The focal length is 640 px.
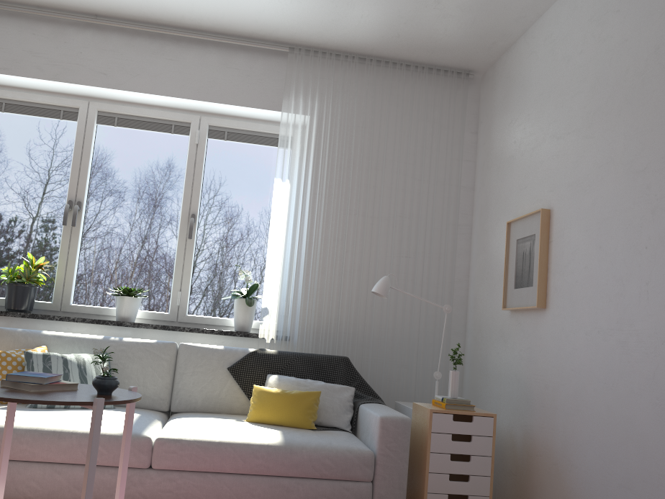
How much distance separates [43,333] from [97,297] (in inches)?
25.5

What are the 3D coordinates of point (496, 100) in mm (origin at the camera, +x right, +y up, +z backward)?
(1095, 996, -4308)

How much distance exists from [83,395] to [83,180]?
2.48 metres

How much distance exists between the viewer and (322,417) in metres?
3.45

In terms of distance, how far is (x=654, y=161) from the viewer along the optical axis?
2.57 meters

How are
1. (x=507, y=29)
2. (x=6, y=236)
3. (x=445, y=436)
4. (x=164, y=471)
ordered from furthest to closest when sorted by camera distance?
(x=6, y=236), (x=507, y=29), (x=445, y=436), (x=164, y=471)

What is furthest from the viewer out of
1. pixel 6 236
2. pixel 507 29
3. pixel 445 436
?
pixel 6 236

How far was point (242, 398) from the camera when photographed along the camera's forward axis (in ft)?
12.1

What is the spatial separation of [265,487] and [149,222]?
2.16 metres

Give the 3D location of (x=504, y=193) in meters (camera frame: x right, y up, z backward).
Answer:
(1.07, 0.35, -4.00)

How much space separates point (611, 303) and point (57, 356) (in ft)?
9.02

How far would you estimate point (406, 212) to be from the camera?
14.3 feet

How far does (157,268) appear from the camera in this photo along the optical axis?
4.36 metres

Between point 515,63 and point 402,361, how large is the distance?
6.69 ft

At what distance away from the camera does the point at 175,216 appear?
442 centimetres

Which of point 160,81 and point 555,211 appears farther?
point 160,81

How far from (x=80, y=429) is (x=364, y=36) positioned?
2896 millimetres

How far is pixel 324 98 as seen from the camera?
4.33m

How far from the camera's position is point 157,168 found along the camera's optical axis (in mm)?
4441

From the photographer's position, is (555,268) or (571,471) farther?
(555,268)

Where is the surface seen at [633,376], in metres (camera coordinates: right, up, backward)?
(1.20, -0.50, -2.55)

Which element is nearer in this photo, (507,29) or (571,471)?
(571,471)

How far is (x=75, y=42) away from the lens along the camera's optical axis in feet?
13.8
